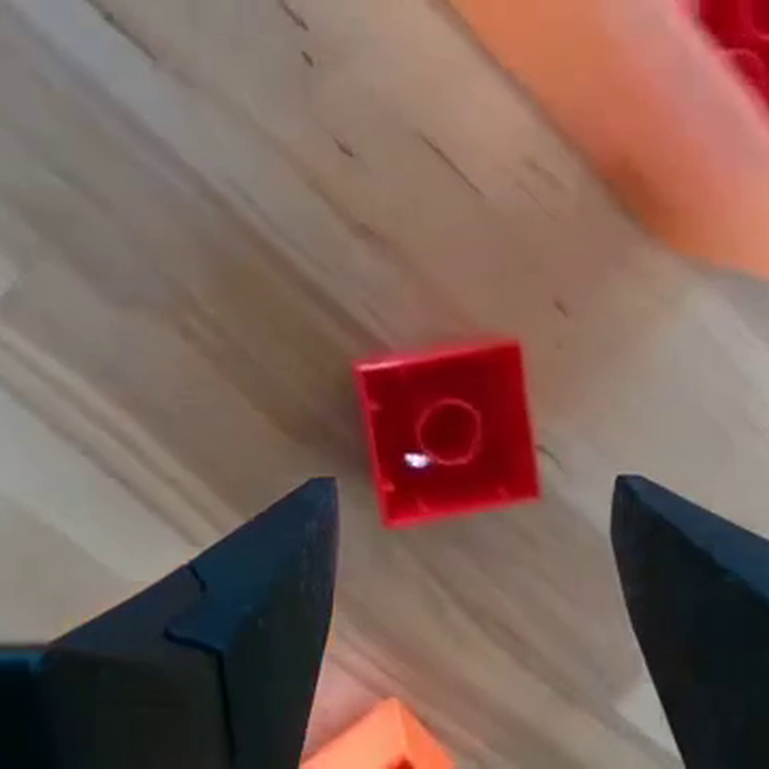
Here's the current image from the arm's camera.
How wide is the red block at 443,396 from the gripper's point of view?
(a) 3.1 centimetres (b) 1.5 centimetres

(a)

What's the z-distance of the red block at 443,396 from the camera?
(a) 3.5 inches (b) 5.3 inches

(b)

